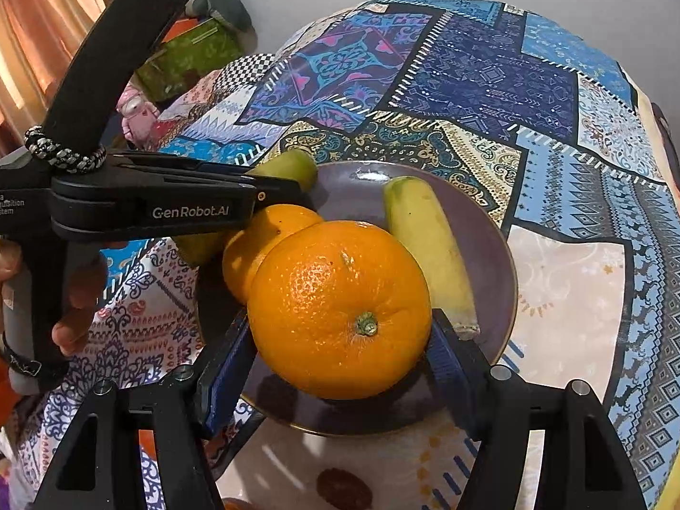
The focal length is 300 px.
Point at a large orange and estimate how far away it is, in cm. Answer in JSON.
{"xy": [340, 314], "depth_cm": 9.1}
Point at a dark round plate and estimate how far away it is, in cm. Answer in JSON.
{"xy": [348, 189], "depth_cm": 22.1}
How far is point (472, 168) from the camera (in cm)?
22.6
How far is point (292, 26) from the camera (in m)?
1.170
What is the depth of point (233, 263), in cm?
14.9
